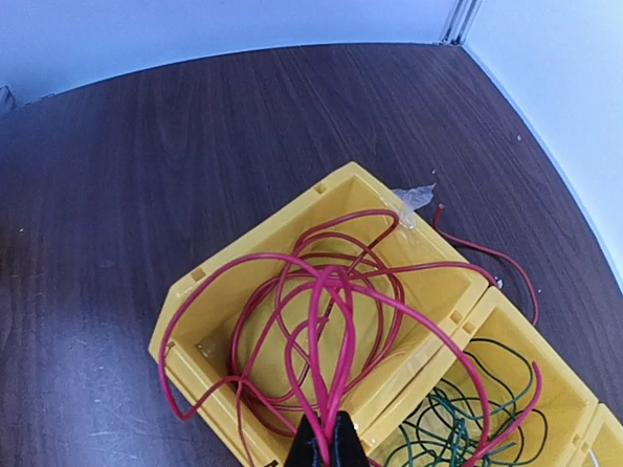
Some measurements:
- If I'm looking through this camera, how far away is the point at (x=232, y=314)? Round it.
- around 24 cm
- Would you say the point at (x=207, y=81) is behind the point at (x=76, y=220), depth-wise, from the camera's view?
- yes
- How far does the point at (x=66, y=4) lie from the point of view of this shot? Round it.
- around 30 cm
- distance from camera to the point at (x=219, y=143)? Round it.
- around 33 cm
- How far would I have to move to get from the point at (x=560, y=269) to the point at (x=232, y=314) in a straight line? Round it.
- around 31 cm
